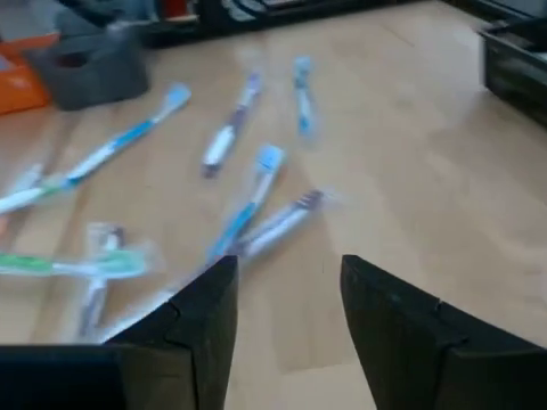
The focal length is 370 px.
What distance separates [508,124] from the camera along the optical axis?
0.320 meters

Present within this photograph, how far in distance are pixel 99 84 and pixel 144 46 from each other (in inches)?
7.12

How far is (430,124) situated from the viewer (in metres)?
0.334

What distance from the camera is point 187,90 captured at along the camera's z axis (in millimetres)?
425

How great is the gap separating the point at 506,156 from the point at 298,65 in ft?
0.870

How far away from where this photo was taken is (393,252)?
0.230m

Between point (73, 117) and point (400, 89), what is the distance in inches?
14.95

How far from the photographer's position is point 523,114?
0.328 m

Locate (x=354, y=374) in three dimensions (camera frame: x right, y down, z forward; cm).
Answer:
(3.8, 8.0, 17.6)

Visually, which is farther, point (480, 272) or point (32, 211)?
point (32, 211)

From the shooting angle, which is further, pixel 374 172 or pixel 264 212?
pixel 374 172

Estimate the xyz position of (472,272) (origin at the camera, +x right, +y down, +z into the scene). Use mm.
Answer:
(112, 38, 213)

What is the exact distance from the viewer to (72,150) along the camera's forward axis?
372 millimetres

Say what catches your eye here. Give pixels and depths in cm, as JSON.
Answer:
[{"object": "scattered toothbrushes", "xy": [275, 227], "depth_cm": 24.2}]

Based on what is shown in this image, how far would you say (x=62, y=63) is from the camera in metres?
0.412

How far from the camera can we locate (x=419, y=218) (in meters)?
0.249

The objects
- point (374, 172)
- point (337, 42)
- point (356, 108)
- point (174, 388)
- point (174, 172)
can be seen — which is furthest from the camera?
point (337, 42)

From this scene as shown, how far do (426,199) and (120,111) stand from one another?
0.356 m
